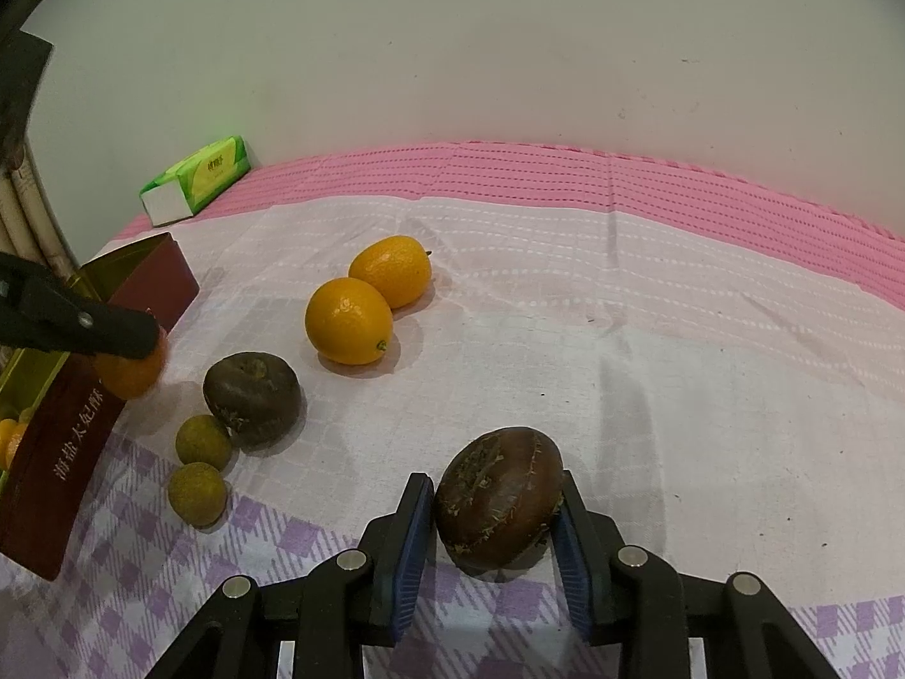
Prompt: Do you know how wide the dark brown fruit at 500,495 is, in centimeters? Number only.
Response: 4.0

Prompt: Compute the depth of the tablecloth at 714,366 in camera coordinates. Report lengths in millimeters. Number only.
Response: 156

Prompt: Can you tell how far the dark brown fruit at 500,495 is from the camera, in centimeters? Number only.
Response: 9.5

